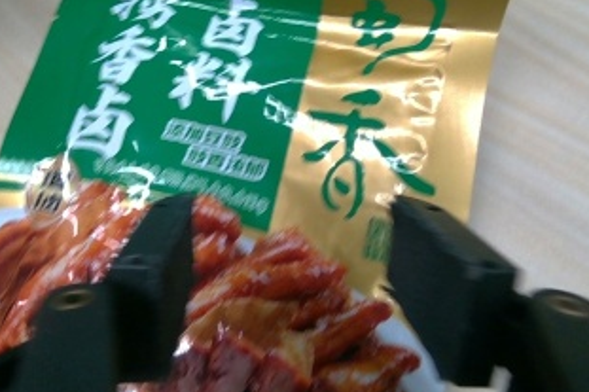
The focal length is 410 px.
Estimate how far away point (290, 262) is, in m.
0.132
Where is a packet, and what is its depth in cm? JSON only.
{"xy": [269, 88], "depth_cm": 15.2}
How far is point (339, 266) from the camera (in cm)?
13.2
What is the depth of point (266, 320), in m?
0.125
